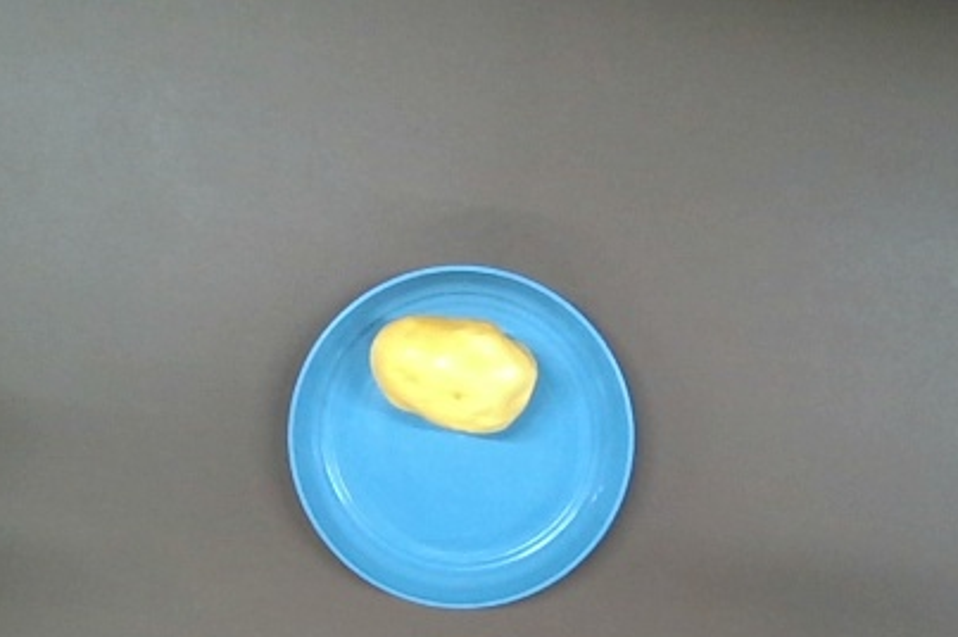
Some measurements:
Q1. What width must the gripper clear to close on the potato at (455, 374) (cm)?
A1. approximately 6.1 centimetres

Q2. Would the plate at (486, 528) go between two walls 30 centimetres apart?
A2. yep

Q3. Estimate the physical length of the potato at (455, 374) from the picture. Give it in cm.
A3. approximately 8.8 centimetres

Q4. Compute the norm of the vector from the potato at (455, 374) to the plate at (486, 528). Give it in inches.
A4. approximately 4.1 inches

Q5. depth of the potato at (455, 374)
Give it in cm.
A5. approximately 48.9 centimetres

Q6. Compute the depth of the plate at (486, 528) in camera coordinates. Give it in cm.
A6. approximately 54.6 centimetres

